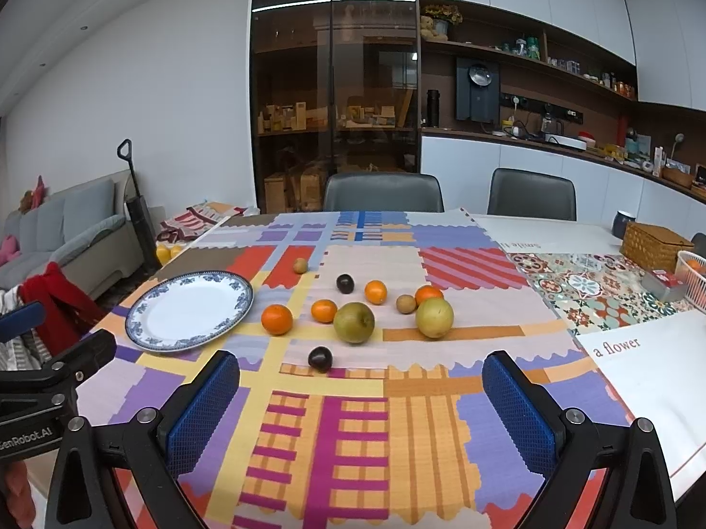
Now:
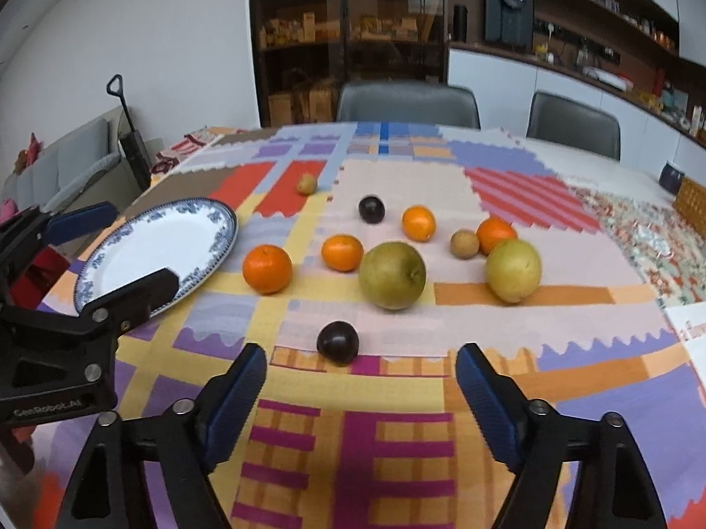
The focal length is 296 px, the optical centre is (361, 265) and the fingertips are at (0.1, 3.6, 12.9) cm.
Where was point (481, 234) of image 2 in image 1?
[417, 297]
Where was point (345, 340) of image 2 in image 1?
[324, 357]
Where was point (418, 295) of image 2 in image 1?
[369, 334]
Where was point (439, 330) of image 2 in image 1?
[383, 354]
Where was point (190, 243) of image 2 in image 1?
[218, 302]
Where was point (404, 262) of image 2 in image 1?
[359, 313]
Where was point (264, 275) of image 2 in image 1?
[275, 323]
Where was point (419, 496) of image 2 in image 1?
[366, 440]
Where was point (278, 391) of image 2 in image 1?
[284, 386]
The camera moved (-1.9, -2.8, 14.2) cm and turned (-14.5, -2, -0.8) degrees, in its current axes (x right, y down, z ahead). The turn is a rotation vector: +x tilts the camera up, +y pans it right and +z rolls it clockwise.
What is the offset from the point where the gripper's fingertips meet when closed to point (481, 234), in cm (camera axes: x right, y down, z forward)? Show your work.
Match in image 1: (417, 297)
Lens distortion: too large to triangulate
Estimated depth ≈ 25.4 cm
Right of the camera ≈ 10.9 cm
Down from the camera ≈ -2.8 cm
Offset = (right, down, depth) - fingertips = (10.9, -2.8, 25.4) - (0.1, 3.6, 12.9) = (10.8, -6.4, 12.5) cm
Between the fingers? no
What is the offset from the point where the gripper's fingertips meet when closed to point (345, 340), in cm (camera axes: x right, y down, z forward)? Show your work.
Match in image 1: (324, 357)
Lens distortion: too large to triangulate
Estimated depth ≈ 17.4 cm
Right of the camera = (x - centre x) × depth / focal length = (345 - 361) × 17.4 / 296 = -0.9 cm
Down from the camera = (y - centre y) × depth / focal length = (340 - 265) × 17.4 / 296 = 4.4 cm
Offset = (right, down, depth) - fingertips = (-0.9, 4.4, 17.4) - (0.1, 3.6, 12.9) = (-1.0, 0.8, 4.5) cm
Between the fingers? no
